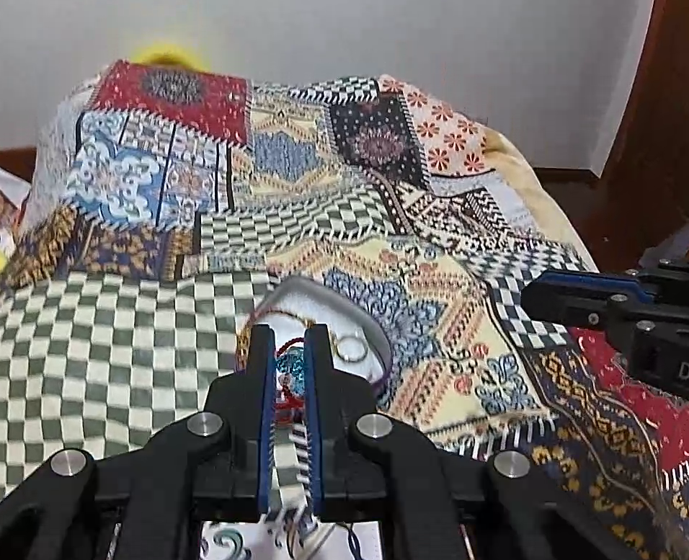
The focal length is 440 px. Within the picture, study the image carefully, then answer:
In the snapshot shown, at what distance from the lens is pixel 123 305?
0.290m

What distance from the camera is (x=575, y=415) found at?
10.69 inches

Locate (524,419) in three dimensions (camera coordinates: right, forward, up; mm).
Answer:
(118, 263, -92)

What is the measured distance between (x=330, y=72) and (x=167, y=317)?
132.3cm

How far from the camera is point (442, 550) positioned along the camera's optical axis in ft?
0.181

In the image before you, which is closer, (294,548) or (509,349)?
(294,548)

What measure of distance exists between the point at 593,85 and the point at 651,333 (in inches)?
85.01

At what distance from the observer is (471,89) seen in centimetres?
159.3

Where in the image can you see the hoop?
(353, 347)

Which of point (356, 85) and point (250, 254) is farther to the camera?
point (356, 85)

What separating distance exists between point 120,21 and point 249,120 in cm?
83.9

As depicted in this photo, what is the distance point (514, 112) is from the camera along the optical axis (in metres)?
1.721

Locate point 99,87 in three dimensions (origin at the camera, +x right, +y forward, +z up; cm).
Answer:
(-37.0, 55.1, 28.8)

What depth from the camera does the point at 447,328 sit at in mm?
320

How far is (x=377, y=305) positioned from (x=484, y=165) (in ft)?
1.525

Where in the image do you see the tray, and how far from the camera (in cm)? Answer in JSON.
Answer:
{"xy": [328, 300], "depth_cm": 32.1}

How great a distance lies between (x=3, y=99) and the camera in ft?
3.475

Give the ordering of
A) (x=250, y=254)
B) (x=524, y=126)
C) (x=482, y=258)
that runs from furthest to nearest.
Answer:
(x=524, y=126) > (x=482, y=258) > (x=250, y=254)

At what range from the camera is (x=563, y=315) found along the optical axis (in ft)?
0.545
